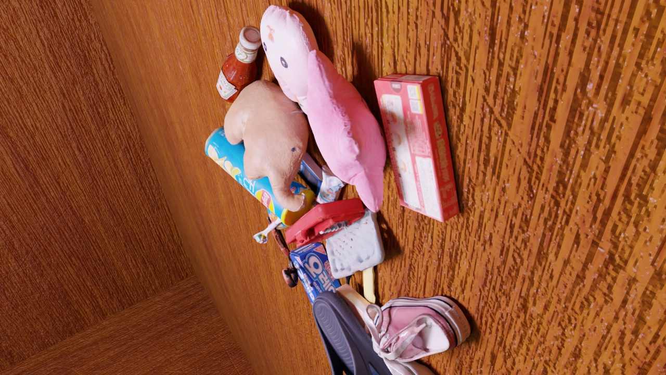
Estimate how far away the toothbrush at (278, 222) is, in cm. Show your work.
Edges: (257, 242), (312, 192)
True size parallel to the image plane ≈ 13.4 cm
Size in the image = √((312 − 257)² + (242 − 192)²) = 74 px
Focal length ≈ 480 px
Distance from the camera = focal length × true size / size in the image = 480 × 13.4 / 74 = 86.9 cm
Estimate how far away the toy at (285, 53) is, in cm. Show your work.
Edges: (268, 6), (306, 112)
True size parallel to the image plane ≈ 15.2 cm
Size in the image = √((306 − 268)² + (112 − 6)²) = 113 px
Distance from the camera = focal length × true size / size in the image = 480 × 15.2 / 113 = 64.6 cm
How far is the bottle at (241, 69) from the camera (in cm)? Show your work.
Edges: (259, 31), (223, 99)
True size parallel to the image plane ≈ 12.9 cm
Size in the image = √((259 − 223)² + (99 − 31)²) = 77 px
Distance from the camera = focal length × true size / size in the image = 480 × 12.9 / 77 = 80.4 cm
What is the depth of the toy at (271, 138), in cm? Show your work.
Edges: (244, 88), (305, 206)
True size parallel to the image plane ≈ 20.7 cm
Size in the image = √((305 − 244)² + (206 − 88)²) = 133 px
Distance from the camera = focal length × true size / size in the image = 480 × 20.7 / 133 = 74.7 cm
